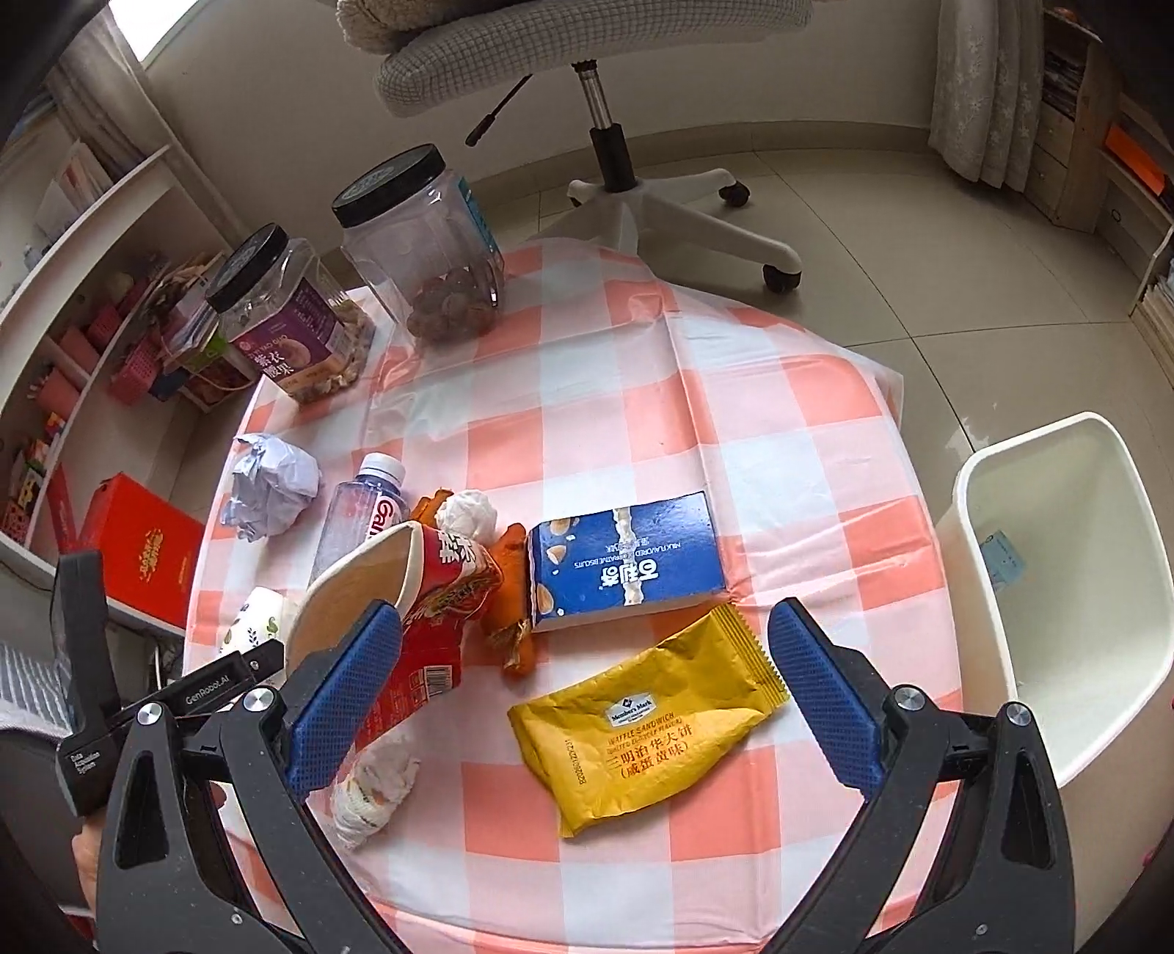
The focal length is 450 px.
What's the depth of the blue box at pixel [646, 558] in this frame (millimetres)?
214 millimetres.
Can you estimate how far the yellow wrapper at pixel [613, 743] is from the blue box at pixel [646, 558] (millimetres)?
92 millimetres.
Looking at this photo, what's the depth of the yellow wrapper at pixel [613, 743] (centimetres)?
18.8 centimetres.
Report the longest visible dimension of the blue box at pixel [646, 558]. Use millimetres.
94 millimetres.
